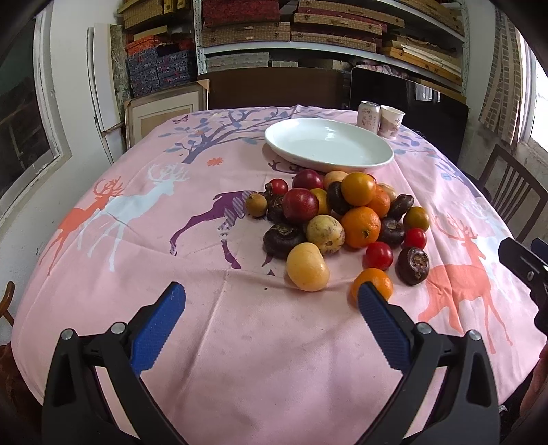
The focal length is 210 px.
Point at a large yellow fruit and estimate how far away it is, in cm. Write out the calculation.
Location: (307, 269)
Edge pixels: (295, 246), (317, 290)
Size in pixels = sqrt((317 - 295)^2 + (290 - 246)^2) = 49 px
Physical size ≈ 4.2 cm
Distance from the camera = focal length * physical size / size in pixels = 210 * 4.2 / 49 = 18.0 cm
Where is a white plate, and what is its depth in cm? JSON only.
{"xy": [318, 144], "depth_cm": 41.4}
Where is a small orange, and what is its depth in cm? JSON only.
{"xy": [360, 223], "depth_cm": 20.2}
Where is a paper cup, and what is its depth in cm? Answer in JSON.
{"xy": [390, 116], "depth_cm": 44.0}
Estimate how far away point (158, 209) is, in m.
0.276
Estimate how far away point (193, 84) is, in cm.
103.0
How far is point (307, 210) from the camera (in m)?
0.211
